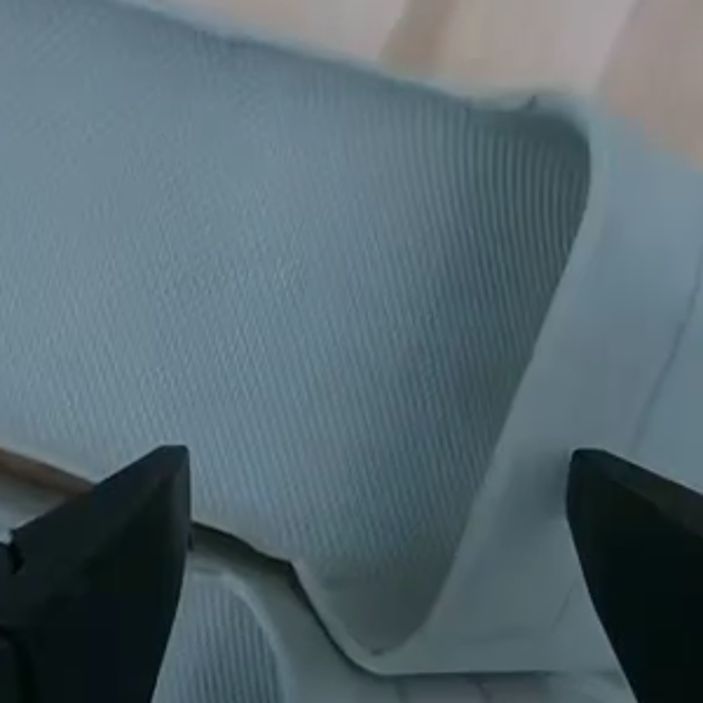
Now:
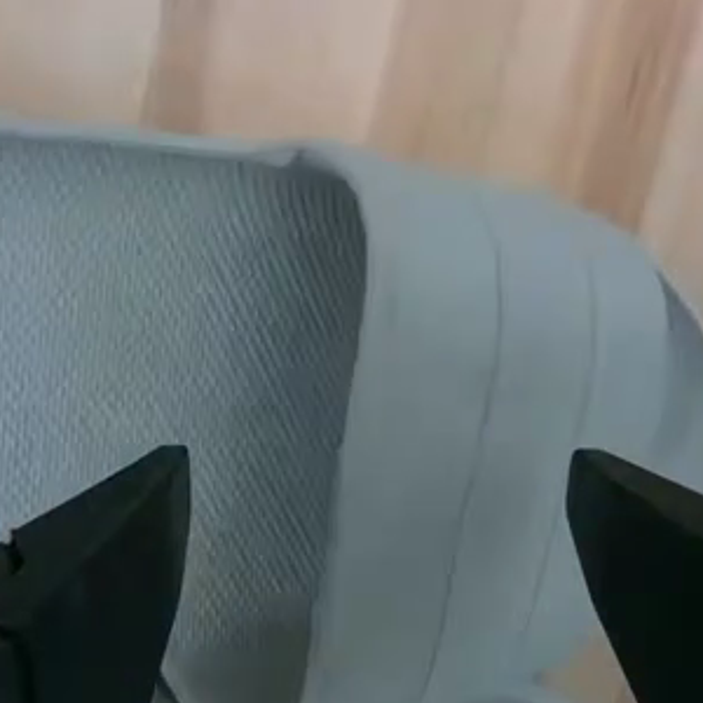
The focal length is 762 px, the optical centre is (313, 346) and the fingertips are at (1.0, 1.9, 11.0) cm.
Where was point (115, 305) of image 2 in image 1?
[338, 204]
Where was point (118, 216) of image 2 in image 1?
[355, 130]
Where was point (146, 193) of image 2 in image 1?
[386, 110]
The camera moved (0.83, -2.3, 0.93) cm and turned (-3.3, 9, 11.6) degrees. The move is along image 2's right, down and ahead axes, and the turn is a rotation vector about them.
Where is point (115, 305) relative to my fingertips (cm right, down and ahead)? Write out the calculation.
In image 1: (338, 204)
Lens distortion: small
Without the rotation = (338, 204) rotated by (3.3, -9, -11.6) degrees = (184, 167)
Parallax in y = 167 - 305 = -138 px
Pixels from centre = 167 - 346 = -179 px
Depth = (focal length * move down - pixels from centre * move ahead) / parallax = (762 * (-2.3) - (-179) * 0.93) / (-138) = (-1752.6 - (-166.47)) / (-138) = -1586.13 / (-138) = 11.5 cm
Right of the camera = (x - centre x) * depth / focal length = (115 - 313) * 11.5 / 762 = -3.0 cm
Down from the camera = (y - centre y) * depth / focal length = (305 - 346) * 11.5 / 762 = -0.6 cm
From the fingertips = (right, down, depth) - fingertips = (-3.0, -0.6, 11.5) - (1.0, 1.9, 11.0) = (-4.0, -2.5, 0.5) cm
Is that point where the fingertips would close? no
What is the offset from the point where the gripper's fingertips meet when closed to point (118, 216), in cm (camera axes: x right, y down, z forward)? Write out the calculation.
In image 1: (355, 130)
Lens distortion: small
Without the rotation = (355, 130) rotated by (3.3, -9, -11.6) degrees = (185, 88)
Parallax in y = 88 - 216 = -128 px
Pixels from centre = 88 - 346 = -258 px
Depth = (focal length * move down - pixels from centre * move ahead) / parallax = (762 * (-2.3) - (-258) * 0.93) / (-128) = (-1752.6 - (-239.94)) / (-128) = -1512.66 / (-128) = 11.8 cm
Right of the camera = (x - centre x) * depth / focal length = (118 - 313) * 11.8 / 762 = -3.0 cm
Down from the camera = (y - centre y) * depth / focal length = (216 - 346) * 11.8 / 762 = -2.0 cm
From the fingertips = (right, down, depth) - fingertips = (-3.0, -2.0, 11.8) - (1.0, 1.9, 11.0) = (-4.0, -3.9, 0.8) cm
Is that point where the fingertips would close? no
